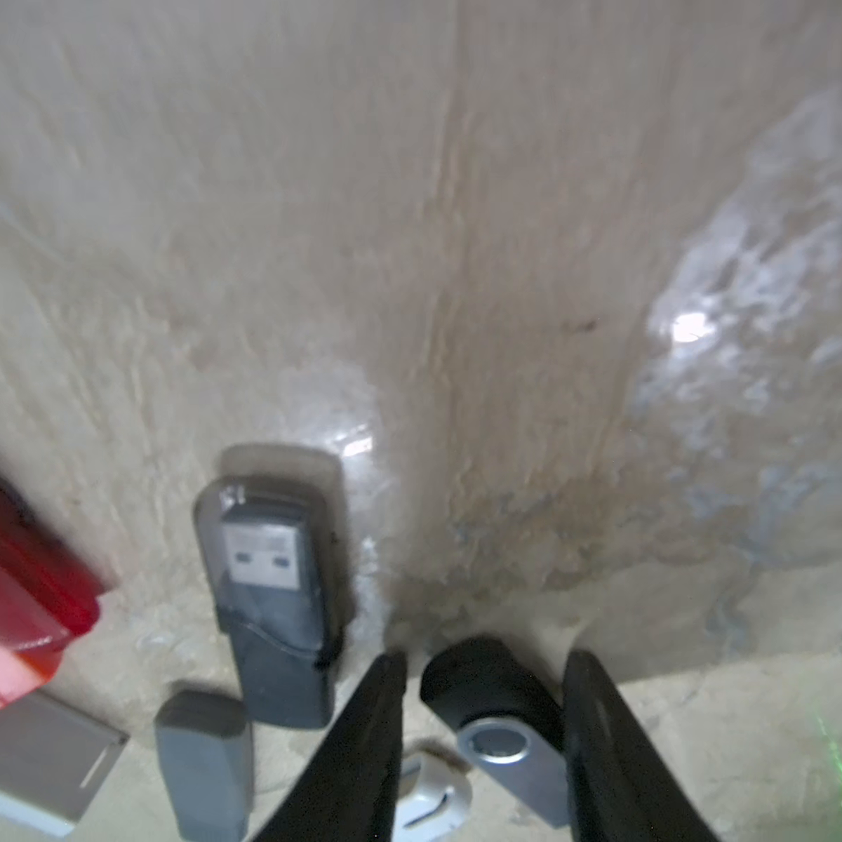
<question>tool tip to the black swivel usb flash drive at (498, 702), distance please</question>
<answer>My estimate: 0.5 centimeters.</answer>
